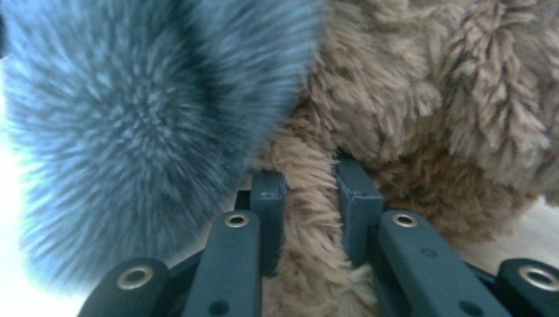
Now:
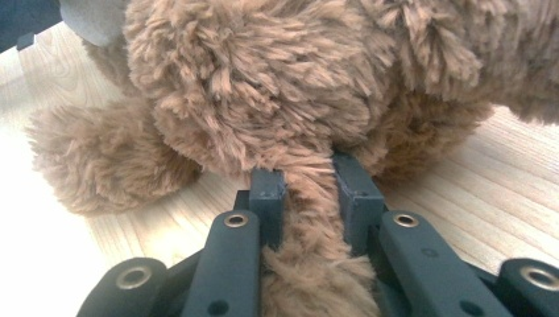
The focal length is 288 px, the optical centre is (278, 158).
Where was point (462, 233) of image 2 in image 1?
hidden
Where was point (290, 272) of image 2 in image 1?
out of view
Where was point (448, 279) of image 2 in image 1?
on the gripper
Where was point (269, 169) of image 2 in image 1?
moved
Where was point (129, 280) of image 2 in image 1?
on the gripper
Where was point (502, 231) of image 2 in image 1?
hidden
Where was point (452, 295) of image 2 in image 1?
on the gripper
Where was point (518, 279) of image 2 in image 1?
on the gripper
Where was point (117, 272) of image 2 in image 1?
on the gripper
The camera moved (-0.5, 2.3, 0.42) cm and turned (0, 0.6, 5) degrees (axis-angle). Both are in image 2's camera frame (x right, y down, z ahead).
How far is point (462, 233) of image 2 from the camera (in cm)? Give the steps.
In image 1: hidden, so can't triangulate
Depth by eye ≈ 11.5 cm
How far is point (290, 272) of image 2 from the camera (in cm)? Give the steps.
In image 1: out of view, so can't triangulate
Depth by eye ≈ 7.1 cm
